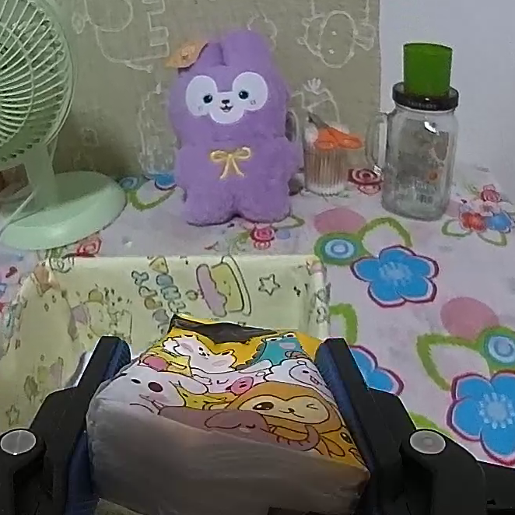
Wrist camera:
### If the cartoon-print tissue pack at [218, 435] were shoved straight toward the green lid, which way would it slide in the camera's view, left or right?
right

### A hand reaching in from which edge of the photo is more likely to knock the green lid, right or left?
right

### If a depth cutoff kept only the closer of the cartoon-print tissue pack and the green lid, would the cartoon-print tissue pack be cut out?
no

### If an editor dragged the two together until they overlapped, respecting occlusion by depth, which of the cartoon-print tissue pack or the green lid would get covered?
the green lid

### If a camera's view just spans the purple plush, would the green lid at that same distance fit inside it too?
yes

### In a largest-first ranking, would it be wrong to place the purple plush behind the green lid?
yes

